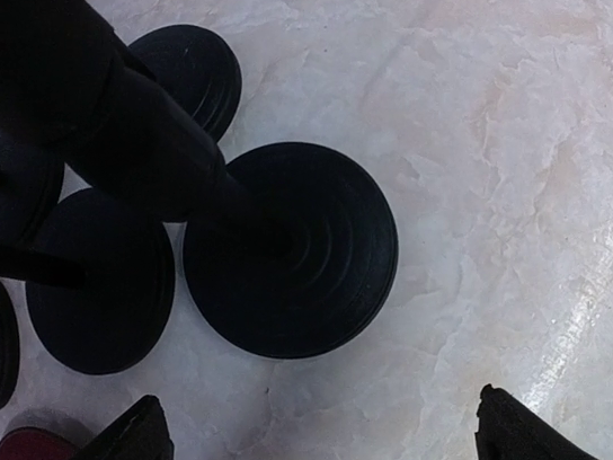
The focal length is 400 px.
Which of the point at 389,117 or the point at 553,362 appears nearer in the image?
the point at 553,362

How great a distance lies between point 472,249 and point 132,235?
182 millimetres

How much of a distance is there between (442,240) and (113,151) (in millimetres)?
163

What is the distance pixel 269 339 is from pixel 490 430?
0.394ft

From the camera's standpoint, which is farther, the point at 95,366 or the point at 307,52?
the point at 307,52

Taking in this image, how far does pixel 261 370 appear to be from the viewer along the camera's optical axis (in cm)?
19.3

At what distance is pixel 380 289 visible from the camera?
7.17 inches

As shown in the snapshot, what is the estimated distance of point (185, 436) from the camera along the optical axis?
0.634ft

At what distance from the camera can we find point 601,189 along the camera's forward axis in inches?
6.90

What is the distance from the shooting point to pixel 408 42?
8.52 inches

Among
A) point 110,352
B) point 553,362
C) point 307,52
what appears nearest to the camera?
point 553,362

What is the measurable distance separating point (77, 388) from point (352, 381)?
173mm

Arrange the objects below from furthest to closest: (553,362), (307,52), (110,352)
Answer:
(307,52)
(110,352)
(553,362)

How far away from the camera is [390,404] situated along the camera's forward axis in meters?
0.177

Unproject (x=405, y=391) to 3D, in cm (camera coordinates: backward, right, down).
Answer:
(-17.7, 4.7, 7.8)

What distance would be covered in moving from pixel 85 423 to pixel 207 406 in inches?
3.69

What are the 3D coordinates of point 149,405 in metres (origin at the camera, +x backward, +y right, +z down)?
(-0.089, -0.040, 0.044)

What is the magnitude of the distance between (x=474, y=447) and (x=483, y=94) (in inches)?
7.40

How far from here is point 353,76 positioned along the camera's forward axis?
21.8 cm

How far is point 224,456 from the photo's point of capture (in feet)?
0.613

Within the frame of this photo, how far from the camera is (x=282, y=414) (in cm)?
18.6

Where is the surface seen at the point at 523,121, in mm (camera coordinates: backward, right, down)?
(-192, 120, -60)

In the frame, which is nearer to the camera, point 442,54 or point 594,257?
point 594,257
